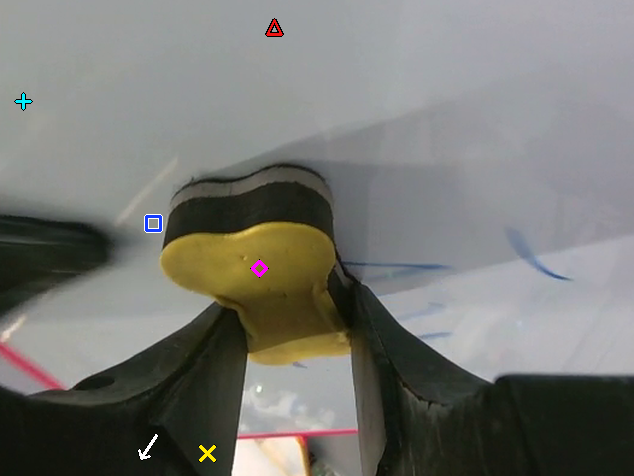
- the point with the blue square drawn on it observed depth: 12.5 centimetres
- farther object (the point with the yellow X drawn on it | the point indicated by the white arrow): the point with the yellow X drawn on it
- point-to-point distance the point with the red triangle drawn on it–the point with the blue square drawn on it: 6.3 centimetres
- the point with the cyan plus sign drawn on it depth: 9.5 centimetres
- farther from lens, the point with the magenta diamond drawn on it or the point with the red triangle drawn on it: the point with the magenta diamond drawn on it
